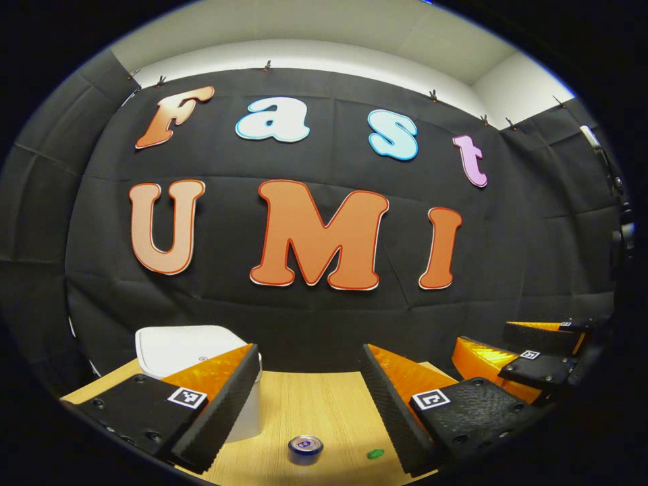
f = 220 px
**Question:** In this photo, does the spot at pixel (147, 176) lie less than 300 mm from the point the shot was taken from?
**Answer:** nope

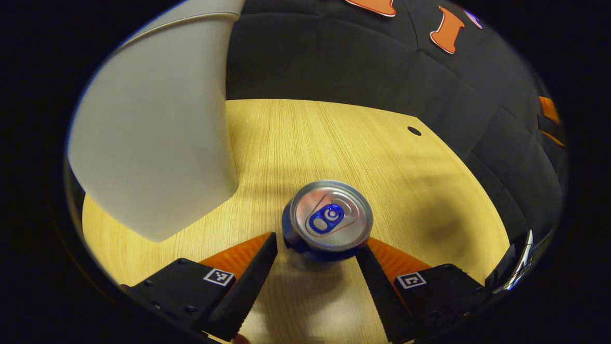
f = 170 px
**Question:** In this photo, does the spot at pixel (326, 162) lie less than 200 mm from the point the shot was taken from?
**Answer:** nope

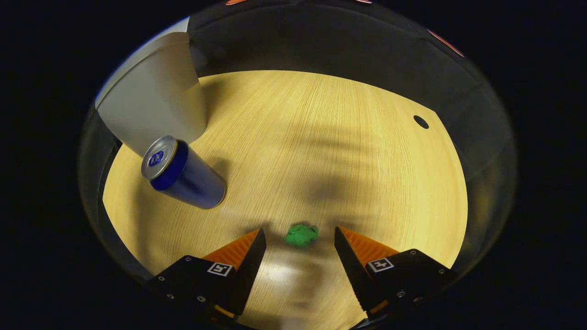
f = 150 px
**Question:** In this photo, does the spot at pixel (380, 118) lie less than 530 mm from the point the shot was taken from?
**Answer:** yep

